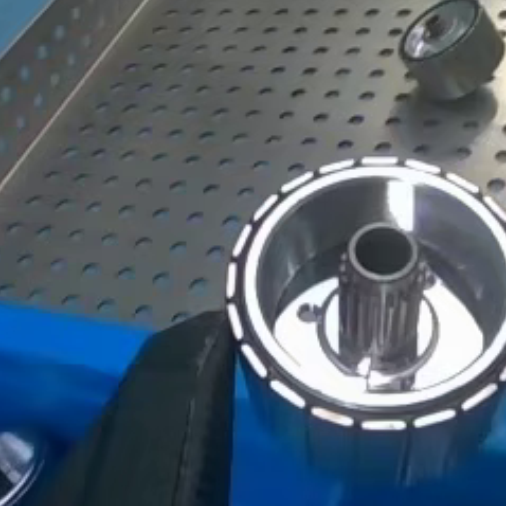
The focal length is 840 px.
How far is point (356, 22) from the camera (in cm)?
37.4
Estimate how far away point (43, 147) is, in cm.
36.0
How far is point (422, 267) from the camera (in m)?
0.097
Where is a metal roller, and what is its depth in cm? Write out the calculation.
Position in the image: (380, 278)
Edges: (303, 455), (445, 171)
Apparent size = sqrt((445 - 303)^2 + (455 - 171)^2) = 318 px
Actual size: about 3.9 cm
Distance from the camera = focal length * actual size / apparent size = 840 * 3.9 / 318 = 10.3 cm
